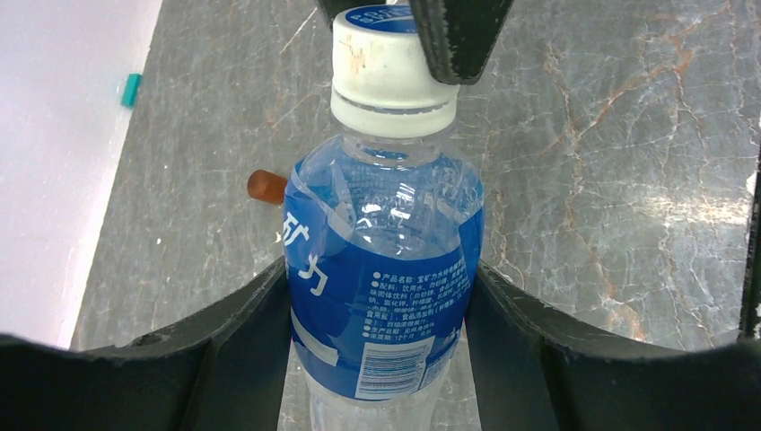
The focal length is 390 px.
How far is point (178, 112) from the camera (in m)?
0.510
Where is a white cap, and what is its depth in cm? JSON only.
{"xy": [384, 81], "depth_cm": 8.2}
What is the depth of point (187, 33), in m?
0.533
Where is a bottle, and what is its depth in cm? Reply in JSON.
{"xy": [384, 202], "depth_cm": 9.7}
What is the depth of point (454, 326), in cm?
12.0
